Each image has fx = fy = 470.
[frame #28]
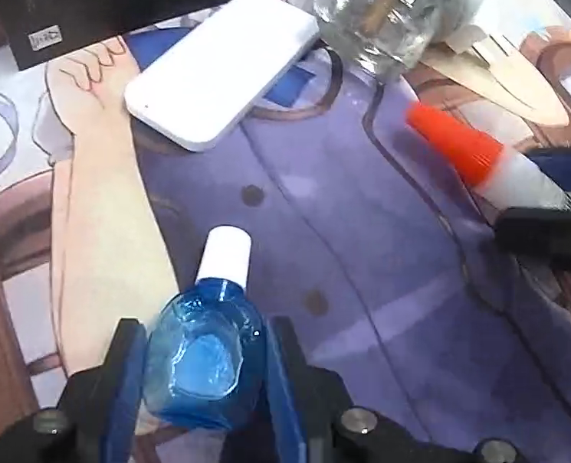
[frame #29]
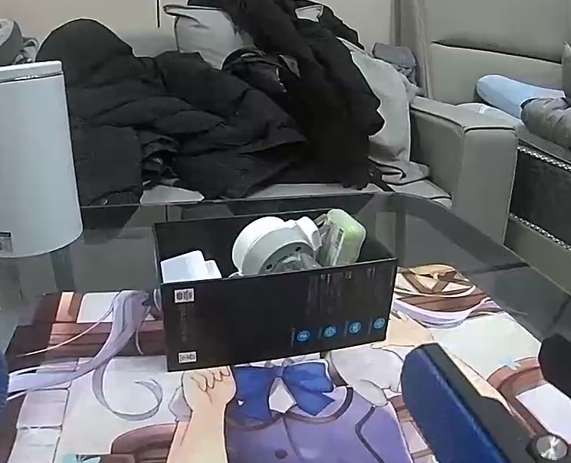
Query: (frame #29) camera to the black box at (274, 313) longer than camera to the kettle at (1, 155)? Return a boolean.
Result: false
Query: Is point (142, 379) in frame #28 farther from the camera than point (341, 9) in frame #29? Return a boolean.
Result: false
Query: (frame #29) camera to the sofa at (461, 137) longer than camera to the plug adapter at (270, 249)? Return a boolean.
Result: true
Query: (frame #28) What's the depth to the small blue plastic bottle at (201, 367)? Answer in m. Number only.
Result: 0.104
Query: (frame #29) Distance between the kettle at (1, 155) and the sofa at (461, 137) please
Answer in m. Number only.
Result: 0.919
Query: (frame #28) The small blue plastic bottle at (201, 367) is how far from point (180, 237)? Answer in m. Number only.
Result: 0.048
